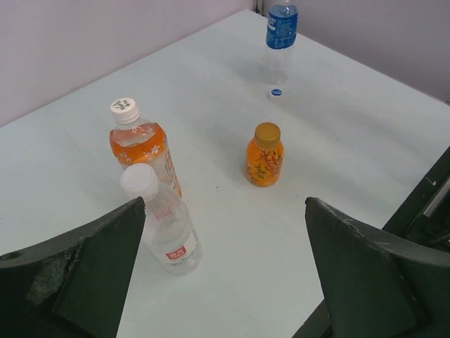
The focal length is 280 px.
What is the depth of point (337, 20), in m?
0.766
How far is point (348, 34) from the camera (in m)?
0.766
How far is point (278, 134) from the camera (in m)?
0.420
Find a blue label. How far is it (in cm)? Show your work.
Location: (282, 28)
Endpoints: (282, 17), (282, 48)
Size in the image = 48 - 17 = 31 px
Actual size ≈ 6.2 cm
Depth = focal length * actual size / size in the image = 280 * 6.2 / 31 = 56.0 cm
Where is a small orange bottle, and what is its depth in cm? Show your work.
Location: (264, 149)
Endpoints: (246, 153), (283, 155)
Size in the image = sqrt((283 - 246)^2 + (155 - 153)^2) = 37 px
Actual size ≈ 5.9 cm
Depth = focal length * actual size / size in the image = 280 * 5.9 / 37 = 44.6 cm
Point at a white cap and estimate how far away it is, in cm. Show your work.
Location: (124, 108)
Endpoints: (113, 115), (136, 106)
Size in the image = sqrt((136 - 113)^2 + (115 - 106)^2) = 25 px
Actual size ≈ 2.7 cm
Depth = focal length * actual size / size in the image = 280 * 2.7 / 25 = 30.2 cm
